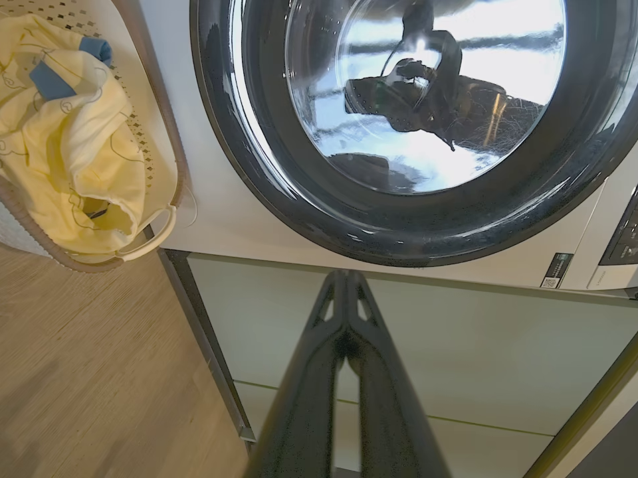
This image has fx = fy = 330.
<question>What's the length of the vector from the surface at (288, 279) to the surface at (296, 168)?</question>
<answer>Approximately 22.7 cm.</answer>
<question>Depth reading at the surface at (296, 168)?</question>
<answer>Approximately 42.1 cm.</answer>
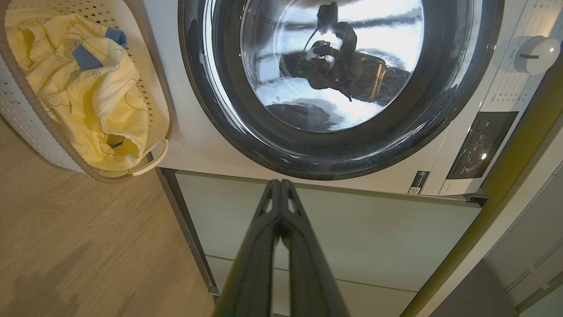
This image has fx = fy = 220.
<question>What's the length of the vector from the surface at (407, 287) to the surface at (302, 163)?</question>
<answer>Approximately 56.7 cm.</answer>
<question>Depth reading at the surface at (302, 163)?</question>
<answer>Approximately 43.6 cm.</answer>
